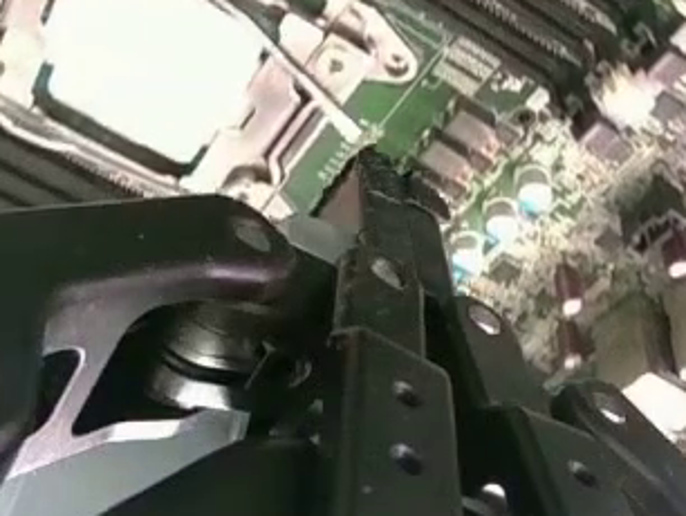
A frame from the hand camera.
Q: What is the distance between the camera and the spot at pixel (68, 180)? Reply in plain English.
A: The range from the camera to the spot at pixel (68, 180) is 23.3 centimeters.
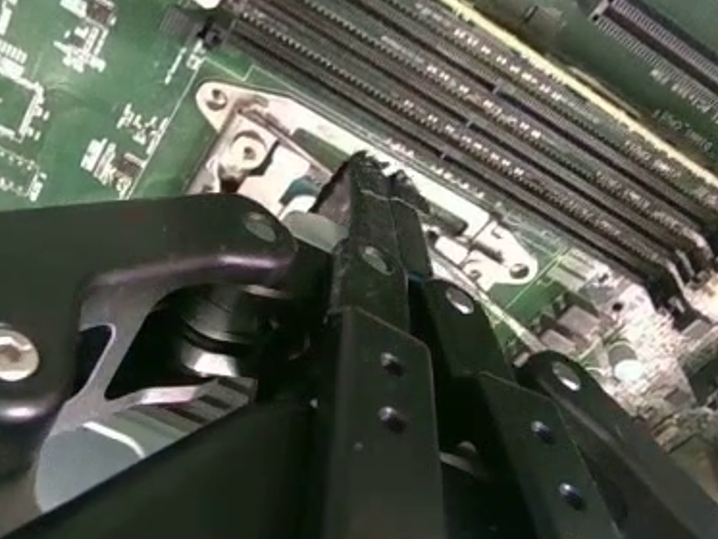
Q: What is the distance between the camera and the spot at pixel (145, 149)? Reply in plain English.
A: The range from the camera to the spot at pixel (145, 149) is 19.1 centimeters.
